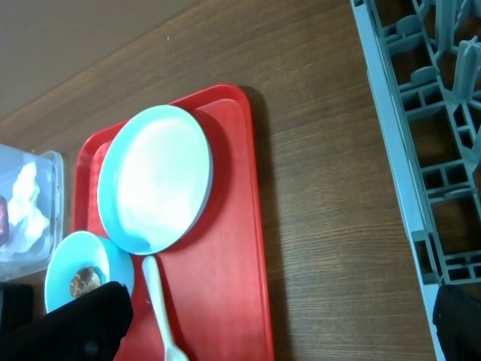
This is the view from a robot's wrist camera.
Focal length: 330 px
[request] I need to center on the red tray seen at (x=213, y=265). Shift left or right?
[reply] Left, I think.
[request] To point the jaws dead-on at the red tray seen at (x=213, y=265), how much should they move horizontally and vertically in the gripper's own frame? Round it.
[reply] The in-plane displacement from the gripper axis to the red tray seen at (x=213, y=265) amounts to 3 in to the left and 6 in down.
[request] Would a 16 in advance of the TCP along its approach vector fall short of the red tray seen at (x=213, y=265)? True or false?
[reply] False.
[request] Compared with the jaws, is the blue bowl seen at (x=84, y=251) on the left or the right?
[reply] Left, no doubt.
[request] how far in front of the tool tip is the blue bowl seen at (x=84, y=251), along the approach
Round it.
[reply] About 11 in along the axis.
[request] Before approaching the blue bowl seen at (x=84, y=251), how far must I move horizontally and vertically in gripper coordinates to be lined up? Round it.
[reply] Move 10 in to the left and 7 in down.
